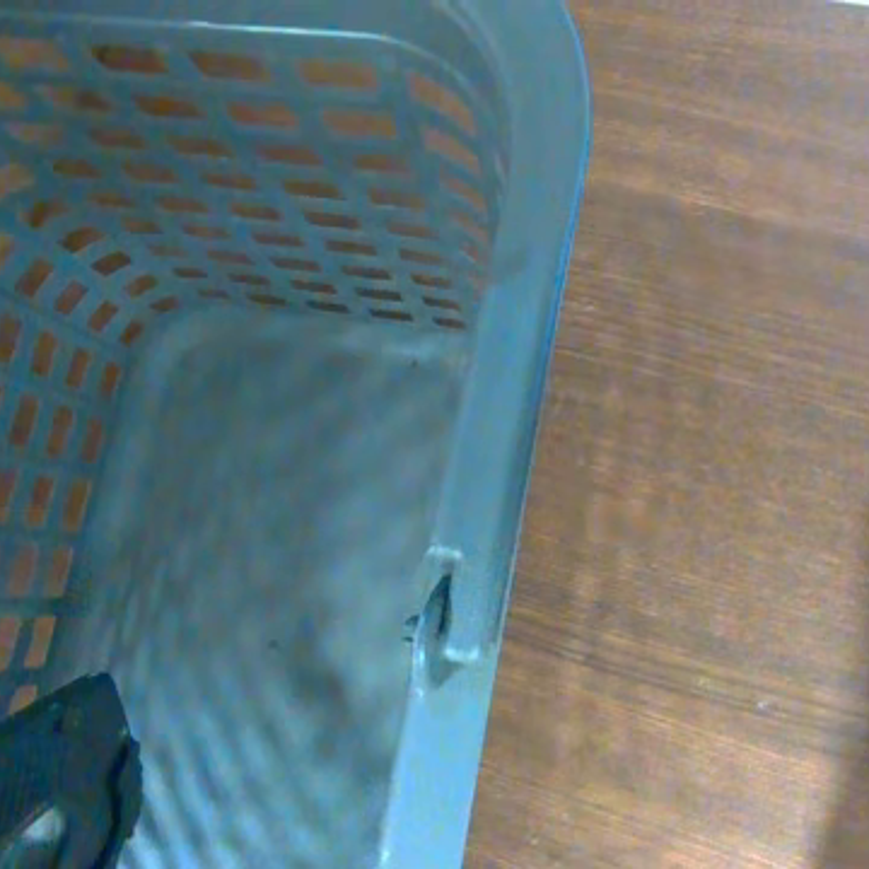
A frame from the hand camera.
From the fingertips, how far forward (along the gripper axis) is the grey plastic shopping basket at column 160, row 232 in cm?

29.1

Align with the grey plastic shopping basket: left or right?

left

